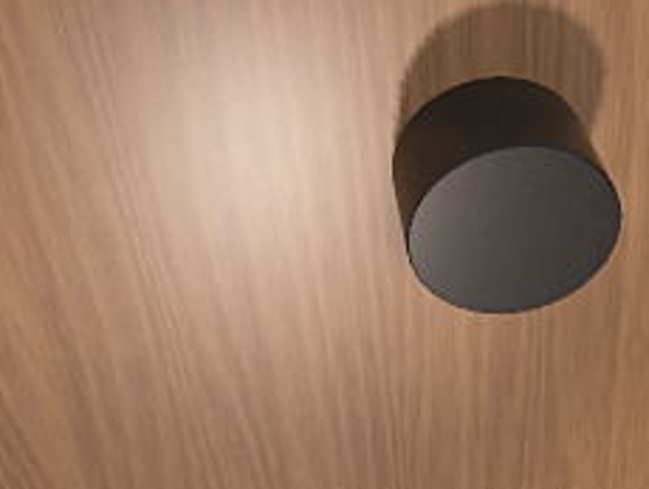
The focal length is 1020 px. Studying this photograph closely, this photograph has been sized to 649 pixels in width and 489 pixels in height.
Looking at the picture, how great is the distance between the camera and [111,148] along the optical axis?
0.177 metres

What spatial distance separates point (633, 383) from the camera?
21.9cm

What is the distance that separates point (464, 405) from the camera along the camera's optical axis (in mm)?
221

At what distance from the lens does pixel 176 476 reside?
0.757 feet

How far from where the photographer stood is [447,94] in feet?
0.566

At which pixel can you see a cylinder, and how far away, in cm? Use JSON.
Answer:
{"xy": [503, 196], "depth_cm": 16.1}

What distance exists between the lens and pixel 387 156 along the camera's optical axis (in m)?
0.182

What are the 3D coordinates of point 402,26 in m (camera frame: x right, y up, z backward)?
(0.013, 0.036, -0.166)

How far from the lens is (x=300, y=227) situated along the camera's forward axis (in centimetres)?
19.0

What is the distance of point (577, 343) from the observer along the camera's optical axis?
0.212 metres
